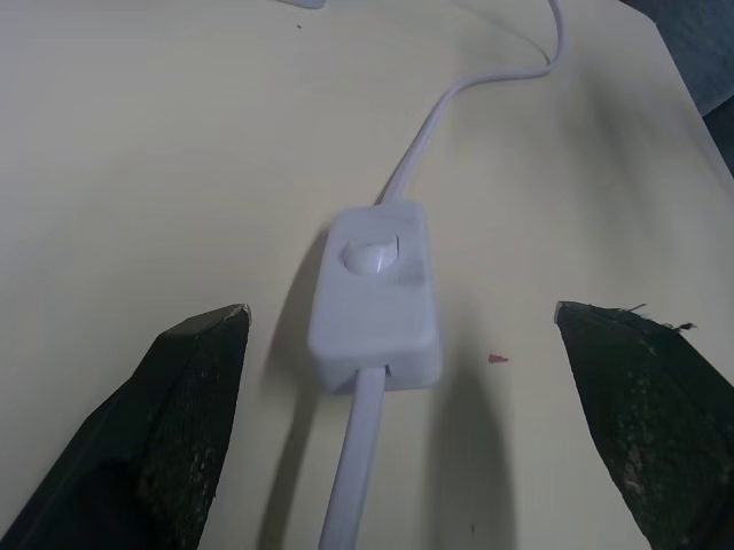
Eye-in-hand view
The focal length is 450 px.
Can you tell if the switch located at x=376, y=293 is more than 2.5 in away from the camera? yes
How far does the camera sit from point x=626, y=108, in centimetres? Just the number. 28.7
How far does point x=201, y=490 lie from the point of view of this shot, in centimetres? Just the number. 7.2
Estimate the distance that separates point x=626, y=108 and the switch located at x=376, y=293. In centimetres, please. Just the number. 27.6
